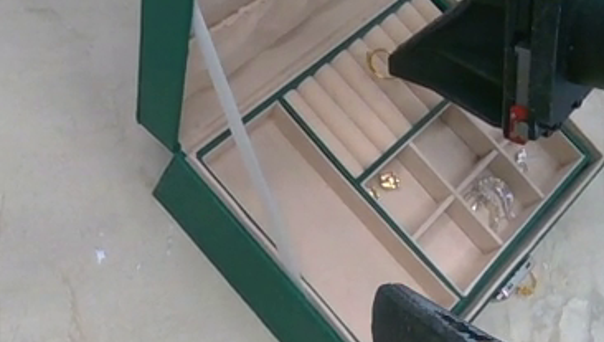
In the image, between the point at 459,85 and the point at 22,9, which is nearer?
the point at 459,85

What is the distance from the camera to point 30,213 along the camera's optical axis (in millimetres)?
379

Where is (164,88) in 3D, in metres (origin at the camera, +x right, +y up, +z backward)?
(-0.067, 0.039, -0.334)

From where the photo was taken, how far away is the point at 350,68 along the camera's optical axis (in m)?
0.434

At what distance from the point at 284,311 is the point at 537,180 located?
0.627 feet

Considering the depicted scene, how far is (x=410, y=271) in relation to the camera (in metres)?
0.410

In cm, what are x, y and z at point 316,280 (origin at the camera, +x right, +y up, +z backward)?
(0.6, -5.9, -38.7)

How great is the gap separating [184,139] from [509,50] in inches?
6.32

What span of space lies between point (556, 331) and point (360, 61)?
220mm

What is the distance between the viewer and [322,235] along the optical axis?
0.400 metres

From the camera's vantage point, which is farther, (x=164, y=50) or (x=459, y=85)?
(x=459, y=85)

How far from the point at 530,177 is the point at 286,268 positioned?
0.192 meters

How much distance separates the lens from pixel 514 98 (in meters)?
0.327

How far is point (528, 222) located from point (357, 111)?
0.393 ft

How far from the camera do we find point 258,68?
1.322 ft

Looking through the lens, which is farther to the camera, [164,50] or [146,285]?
[146,285]

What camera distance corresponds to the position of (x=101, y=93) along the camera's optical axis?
42.4 cm

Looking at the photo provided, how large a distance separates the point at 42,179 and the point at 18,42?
91 millimetres

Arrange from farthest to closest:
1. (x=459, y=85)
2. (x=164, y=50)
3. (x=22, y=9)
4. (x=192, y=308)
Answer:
1. (x=22, y=9)
2. (x=192, y=308)
3. (x=459, y=85)
4. (x=164, y=50)

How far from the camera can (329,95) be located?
16.65 inches

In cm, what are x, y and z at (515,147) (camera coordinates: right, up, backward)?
(13.3, 1.4, -47.7)

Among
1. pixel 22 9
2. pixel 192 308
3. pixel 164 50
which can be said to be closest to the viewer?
pixel 164 50

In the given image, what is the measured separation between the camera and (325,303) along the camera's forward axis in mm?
364
